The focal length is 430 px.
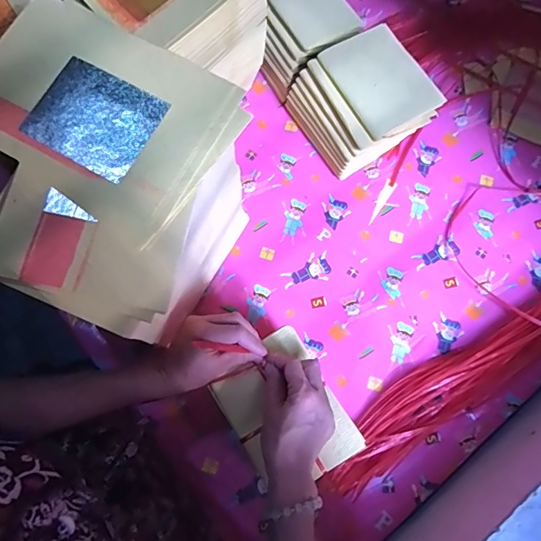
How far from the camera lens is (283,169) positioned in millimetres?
684

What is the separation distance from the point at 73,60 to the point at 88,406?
336 millimetres

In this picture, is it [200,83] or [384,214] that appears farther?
[384,214]

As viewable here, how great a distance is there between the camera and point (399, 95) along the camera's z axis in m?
0.597

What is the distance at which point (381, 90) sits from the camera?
595 millimetres

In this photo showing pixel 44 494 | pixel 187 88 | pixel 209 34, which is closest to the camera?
pixel 44 494

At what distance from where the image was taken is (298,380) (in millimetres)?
442

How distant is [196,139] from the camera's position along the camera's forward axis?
1.263ft

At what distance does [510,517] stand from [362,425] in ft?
0.640

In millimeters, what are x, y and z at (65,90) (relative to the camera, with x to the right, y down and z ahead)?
(-188, -165, 390)

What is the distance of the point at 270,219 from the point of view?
66.5 cm

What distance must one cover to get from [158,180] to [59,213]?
0.298ft

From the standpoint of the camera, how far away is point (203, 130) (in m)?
0.387

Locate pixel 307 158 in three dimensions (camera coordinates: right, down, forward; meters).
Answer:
(0.060, -0.182, 0.690)

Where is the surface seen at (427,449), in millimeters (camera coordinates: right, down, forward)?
(220, 250, 595)

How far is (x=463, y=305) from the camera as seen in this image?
0.648 m

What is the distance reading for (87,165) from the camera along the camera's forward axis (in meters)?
0.384

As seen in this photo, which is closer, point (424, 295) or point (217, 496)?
point (217, 496)

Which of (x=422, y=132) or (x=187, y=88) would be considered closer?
(x=187, y=88)

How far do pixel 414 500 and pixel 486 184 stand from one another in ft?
1.602

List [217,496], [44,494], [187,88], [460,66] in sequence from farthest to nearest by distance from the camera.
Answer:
[460,66] > [217,496] > [187,88] > [44,494]

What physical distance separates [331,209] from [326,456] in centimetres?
36.4

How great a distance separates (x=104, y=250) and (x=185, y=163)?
0.103 metres
